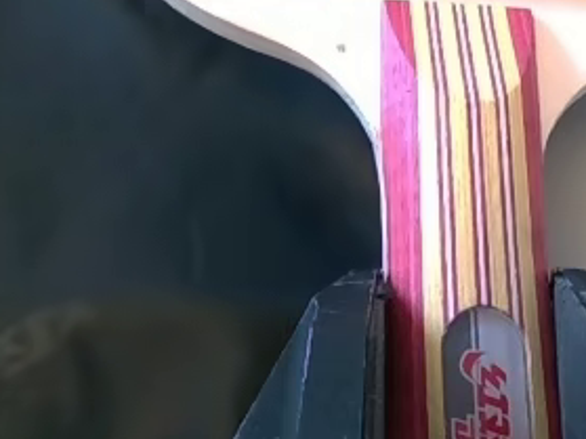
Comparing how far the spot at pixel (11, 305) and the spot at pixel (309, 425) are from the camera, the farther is the spot at pixel (11, 305).
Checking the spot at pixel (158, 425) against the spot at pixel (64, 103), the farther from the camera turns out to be the spot at pixel (64, 103).
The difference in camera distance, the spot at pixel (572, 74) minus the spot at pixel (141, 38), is -0.06m.
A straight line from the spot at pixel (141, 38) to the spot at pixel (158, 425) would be 0.09m long.
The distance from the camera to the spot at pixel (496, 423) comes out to 0.11m.
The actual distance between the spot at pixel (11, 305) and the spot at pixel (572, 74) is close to 0.11m.
